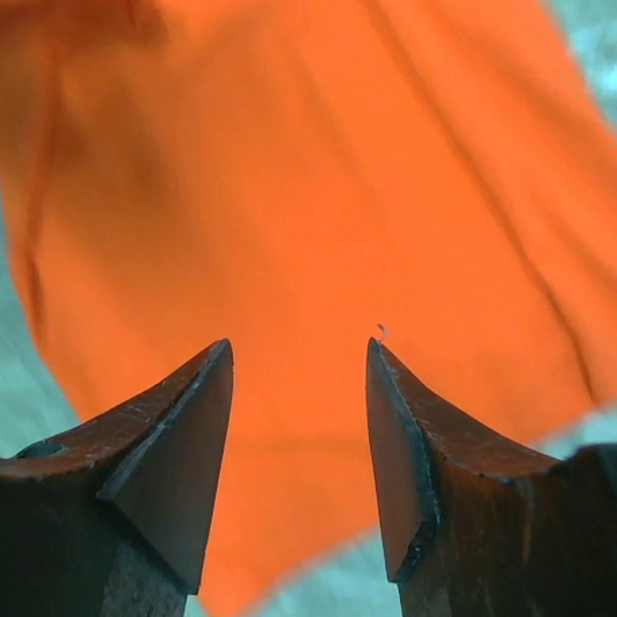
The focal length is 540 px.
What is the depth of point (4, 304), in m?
0.311
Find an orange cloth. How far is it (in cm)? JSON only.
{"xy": [280, 159], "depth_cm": 30.5}
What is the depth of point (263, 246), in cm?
30.7
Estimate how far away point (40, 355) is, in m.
0.309
